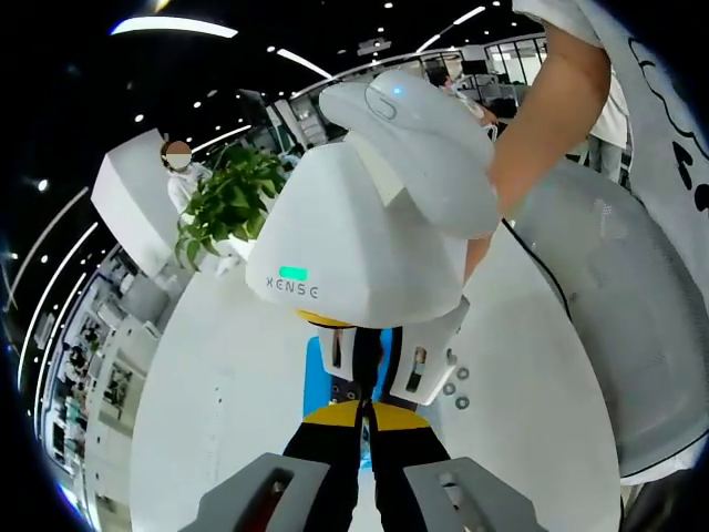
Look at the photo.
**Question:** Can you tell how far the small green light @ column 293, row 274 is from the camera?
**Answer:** around 5.9 centimetres

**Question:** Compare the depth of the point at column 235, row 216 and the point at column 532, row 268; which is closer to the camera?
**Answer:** the point at column 532, row 268

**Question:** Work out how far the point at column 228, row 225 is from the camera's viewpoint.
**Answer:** around 50.6 centimetres

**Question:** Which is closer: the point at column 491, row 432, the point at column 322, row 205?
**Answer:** the point at column 322, row 205

